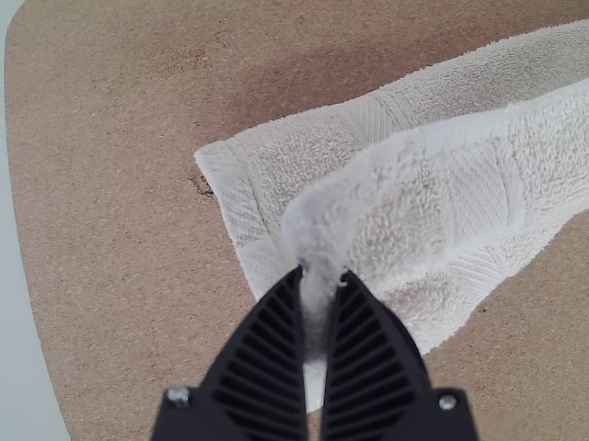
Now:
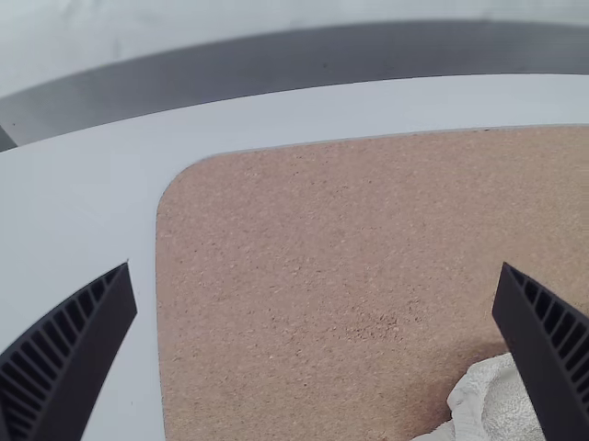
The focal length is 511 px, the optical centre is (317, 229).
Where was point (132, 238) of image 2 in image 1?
out of view
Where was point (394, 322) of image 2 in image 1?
[202, 53]
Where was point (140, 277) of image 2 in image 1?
out of view
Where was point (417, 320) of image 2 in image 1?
[225, 46]
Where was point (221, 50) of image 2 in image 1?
out of view
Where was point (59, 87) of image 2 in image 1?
out of view
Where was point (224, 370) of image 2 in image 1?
[55, 141]
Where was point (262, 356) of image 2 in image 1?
[85, 116]
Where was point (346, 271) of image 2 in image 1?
[155, 22]
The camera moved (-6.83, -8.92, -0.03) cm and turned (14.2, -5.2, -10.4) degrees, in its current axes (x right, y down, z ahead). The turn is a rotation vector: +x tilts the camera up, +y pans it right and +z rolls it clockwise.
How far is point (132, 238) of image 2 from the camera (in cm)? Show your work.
Match in image 1: out of view, so can't triangulate
Depth by eye ≈ 30.3 cm
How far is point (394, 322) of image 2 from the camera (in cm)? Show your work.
Match in image 1: (202, 53)
Lens distortion: too large to triangulate
Depth by eye ≈ 27.6 cm
